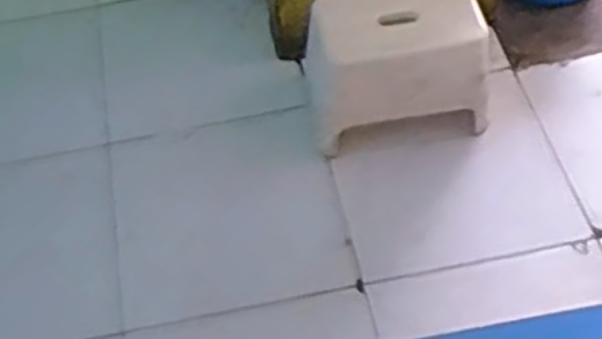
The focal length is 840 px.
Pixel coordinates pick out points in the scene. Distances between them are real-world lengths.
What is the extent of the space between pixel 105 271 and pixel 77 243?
0.307 feet

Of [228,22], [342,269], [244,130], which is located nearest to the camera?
[342,269]

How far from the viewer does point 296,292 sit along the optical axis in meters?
1.446

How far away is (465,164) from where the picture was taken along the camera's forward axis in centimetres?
155.6

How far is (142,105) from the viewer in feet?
5.640

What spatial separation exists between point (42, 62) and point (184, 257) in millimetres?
610

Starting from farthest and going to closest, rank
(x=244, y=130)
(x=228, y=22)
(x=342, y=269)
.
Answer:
(x=228, y=22)
(x=244, y=130)
(x=342, y=269)

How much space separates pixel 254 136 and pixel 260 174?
9.6 centimetres

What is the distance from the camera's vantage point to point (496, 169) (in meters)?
1.547

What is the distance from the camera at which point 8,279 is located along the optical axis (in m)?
1.515

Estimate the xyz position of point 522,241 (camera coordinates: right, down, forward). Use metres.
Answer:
(0.379, 0.124, 1.465)

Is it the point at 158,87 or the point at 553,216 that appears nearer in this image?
the point at 553,216

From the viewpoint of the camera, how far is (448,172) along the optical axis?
5.070ft

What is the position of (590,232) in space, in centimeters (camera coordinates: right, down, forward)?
(49.7, 10.8, 147.0)

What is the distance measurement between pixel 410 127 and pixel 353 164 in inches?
5.22

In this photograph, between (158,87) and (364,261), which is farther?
(158,87)

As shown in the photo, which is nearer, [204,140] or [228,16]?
[204,140]

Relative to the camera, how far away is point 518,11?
71.16 inches

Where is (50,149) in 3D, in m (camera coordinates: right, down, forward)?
(-0.503, -0.040, 1.672)

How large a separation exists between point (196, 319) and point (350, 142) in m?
0.427

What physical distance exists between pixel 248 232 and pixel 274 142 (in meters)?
0.203

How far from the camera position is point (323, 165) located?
1.555 meters

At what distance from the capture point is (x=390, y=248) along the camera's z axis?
1.474 metres
